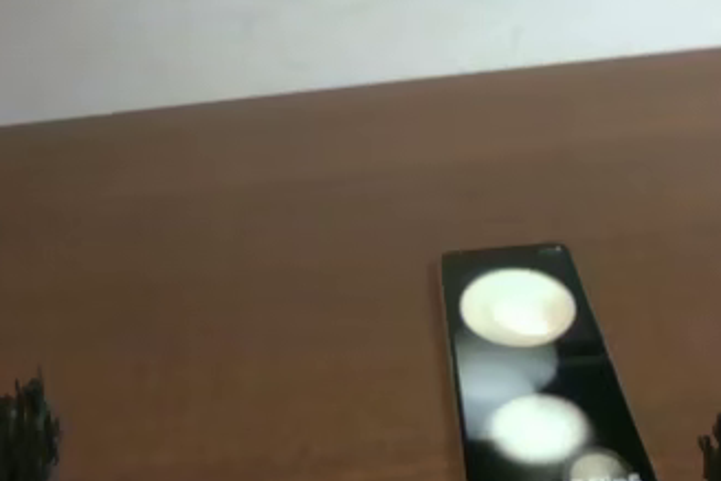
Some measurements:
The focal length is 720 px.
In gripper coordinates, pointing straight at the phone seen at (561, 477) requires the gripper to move down.
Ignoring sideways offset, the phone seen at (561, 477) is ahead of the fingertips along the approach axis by 4.9 inches.
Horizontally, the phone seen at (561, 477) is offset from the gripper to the right.
